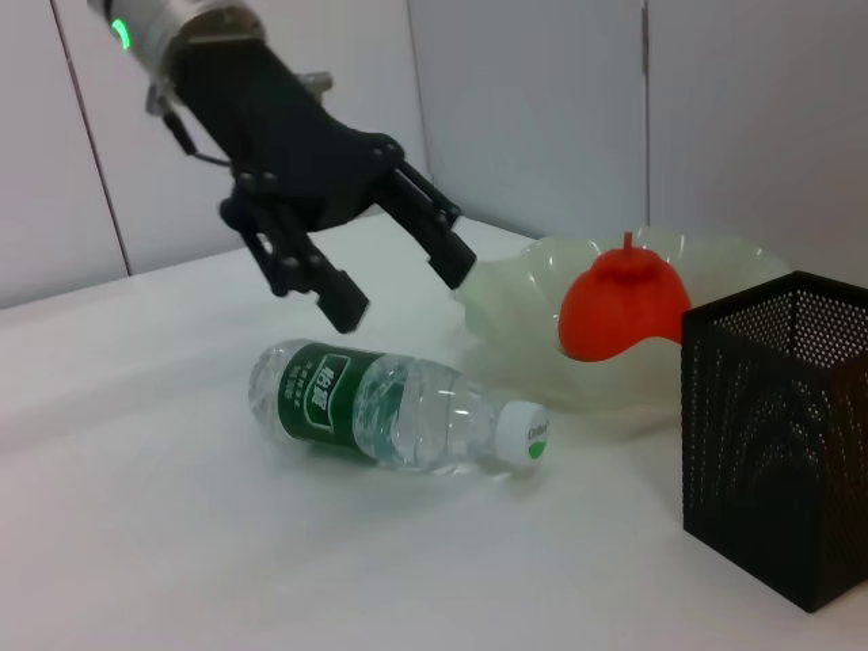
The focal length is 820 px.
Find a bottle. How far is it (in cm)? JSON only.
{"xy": [408, 412], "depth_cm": 43.4}
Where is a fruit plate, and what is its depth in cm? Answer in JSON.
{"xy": [510, 297], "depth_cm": 59.7}
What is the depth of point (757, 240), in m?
0.580
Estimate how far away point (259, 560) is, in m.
0.404
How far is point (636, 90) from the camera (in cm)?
64.4
